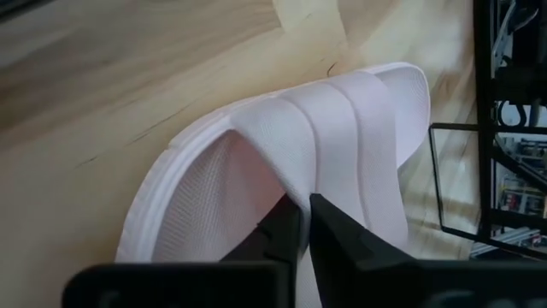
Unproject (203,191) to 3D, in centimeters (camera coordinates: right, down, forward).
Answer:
(-2.9, 1.4, 11.2)

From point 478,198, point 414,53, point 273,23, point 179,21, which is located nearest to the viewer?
point 179,21

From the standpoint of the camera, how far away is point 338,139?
0.410ft

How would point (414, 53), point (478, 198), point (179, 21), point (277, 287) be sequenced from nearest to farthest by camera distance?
point (277, 287), point (179, 21), point (414, 53), point (478, 198)

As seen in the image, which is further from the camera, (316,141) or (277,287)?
(316,141)

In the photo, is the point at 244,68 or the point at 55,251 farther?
the point at 244,68

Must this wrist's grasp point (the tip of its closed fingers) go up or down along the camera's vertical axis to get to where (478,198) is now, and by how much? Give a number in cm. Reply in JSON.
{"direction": "down", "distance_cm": 7.8}

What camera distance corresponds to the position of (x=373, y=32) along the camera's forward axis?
0.707 feet

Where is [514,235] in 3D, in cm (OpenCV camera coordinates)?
(56.9, 18.8, 65.2)

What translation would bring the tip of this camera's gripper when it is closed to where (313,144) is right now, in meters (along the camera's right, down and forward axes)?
(0.005, -0.024, 0.004)

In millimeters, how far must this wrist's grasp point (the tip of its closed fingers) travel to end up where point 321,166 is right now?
21

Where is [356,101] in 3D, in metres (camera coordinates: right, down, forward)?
(0.039, -0.027, 0.134)

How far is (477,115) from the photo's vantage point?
51.6 cm

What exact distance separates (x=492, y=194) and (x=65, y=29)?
2.658 ft

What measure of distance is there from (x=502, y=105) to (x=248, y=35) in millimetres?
544

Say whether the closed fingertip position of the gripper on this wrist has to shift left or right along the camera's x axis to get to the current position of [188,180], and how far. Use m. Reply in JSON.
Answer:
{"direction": "left", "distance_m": 0.043}

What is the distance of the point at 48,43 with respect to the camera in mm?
83

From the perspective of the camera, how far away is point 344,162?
0.13 m

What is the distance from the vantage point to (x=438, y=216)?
41.7cm

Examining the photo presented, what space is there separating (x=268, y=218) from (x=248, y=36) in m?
0.09

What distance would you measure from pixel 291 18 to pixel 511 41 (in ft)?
1.91

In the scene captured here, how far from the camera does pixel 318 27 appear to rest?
169mm

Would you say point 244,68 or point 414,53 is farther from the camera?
point 414,53

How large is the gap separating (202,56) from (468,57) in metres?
0.47

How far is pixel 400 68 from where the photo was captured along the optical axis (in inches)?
7.42

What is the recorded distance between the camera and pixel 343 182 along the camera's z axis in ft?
0.44

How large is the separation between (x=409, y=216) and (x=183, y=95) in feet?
1.01
